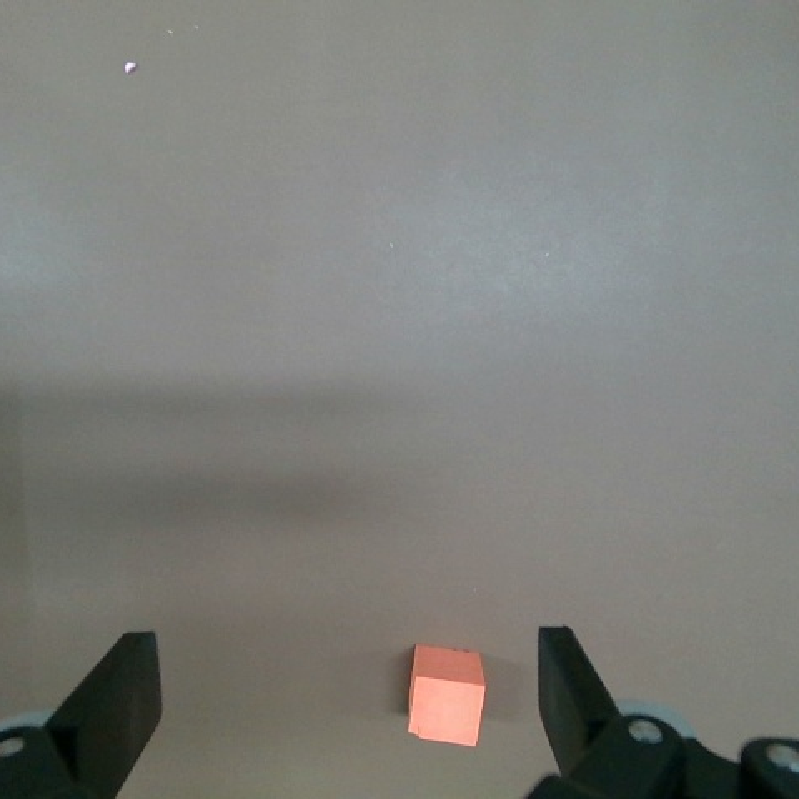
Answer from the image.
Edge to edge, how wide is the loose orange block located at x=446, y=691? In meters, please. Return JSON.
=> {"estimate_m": 0.067}
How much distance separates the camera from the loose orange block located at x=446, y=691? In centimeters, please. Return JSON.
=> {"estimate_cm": 56.5}
